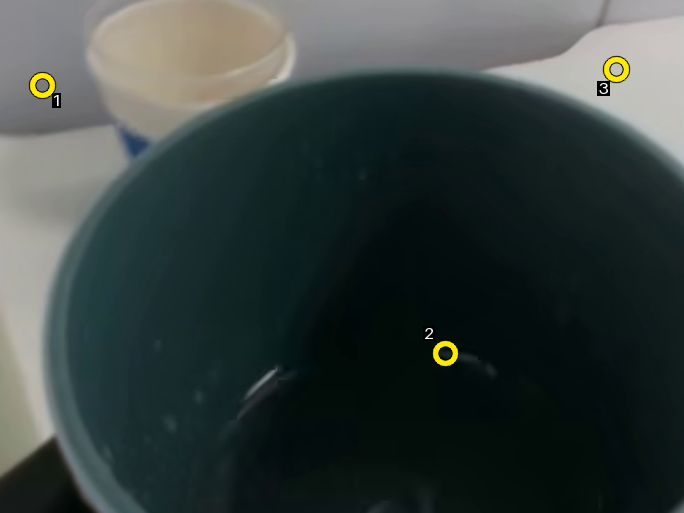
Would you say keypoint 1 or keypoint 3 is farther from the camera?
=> keypoint 3
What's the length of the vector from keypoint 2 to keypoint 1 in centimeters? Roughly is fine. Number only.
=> 34
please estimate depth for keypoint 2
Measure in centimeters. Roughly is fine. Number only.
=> 14
